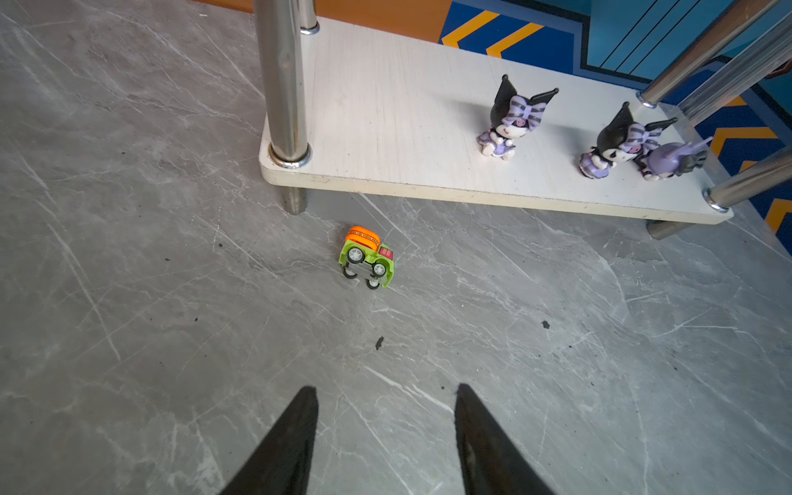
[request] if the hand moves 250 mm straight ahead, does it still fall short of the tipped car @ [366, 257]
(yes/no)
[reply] no
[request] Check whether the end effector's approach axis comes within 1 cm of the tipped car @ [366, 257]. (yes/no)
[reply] no
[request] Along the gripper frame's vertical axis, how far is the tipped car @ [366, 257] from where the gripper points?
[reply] down 25 mm
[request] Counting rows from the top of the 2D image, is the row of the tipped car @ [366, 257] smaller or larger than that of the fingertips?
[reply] smaller
